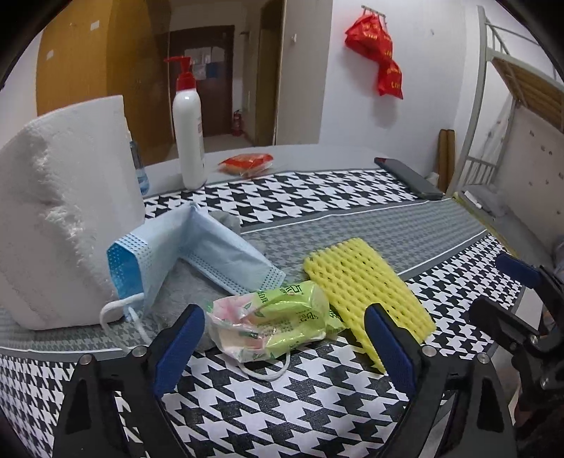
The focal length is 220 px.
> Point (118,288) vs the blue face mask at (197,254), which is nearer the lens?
Point (118,288).
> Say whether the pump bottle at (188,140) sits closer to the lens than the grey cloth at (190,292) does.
No.
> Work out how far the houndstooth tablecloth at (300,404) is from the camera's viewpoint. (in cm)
10.8 cm.
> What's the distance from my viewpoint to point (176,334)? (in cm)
7.8 cm.
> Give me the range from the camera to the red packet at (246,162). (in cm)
31.9 cm.
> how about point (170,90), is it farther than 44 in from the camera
Yes.
